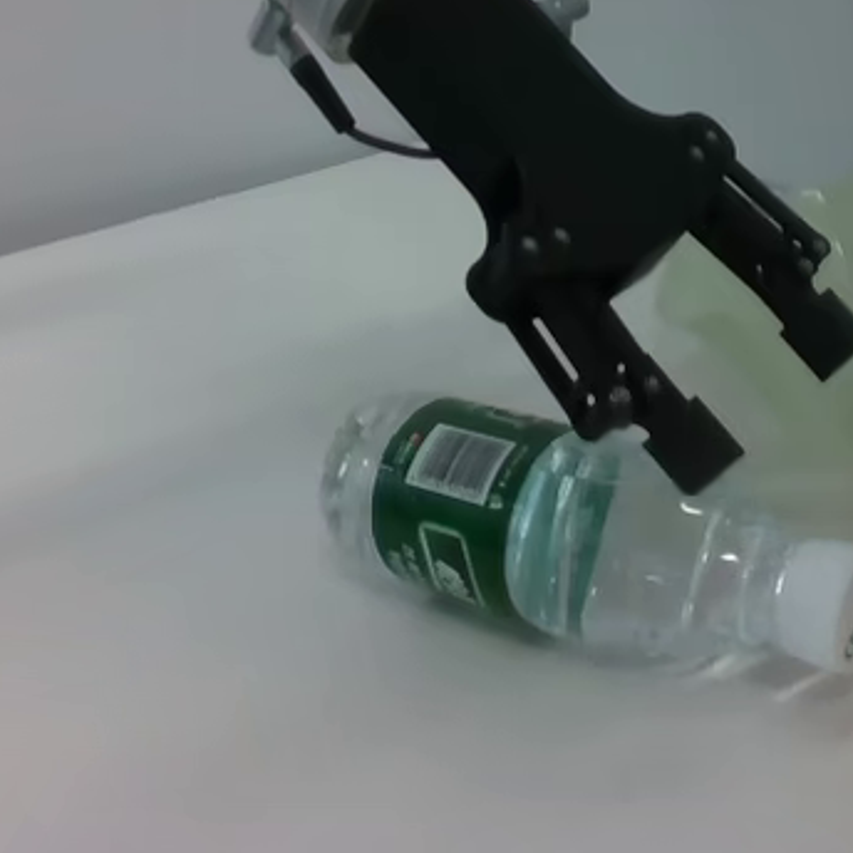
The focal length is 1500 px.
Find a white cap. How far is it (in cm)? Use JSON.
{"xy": [831, 603], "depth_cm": 38.0}
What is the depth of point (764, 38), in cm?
78.2
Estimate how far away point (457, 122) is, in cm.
38.0
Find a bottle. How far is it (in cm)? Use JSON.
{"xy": [556, 531], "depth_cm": 41.8}
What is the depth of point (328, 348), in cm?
68.9
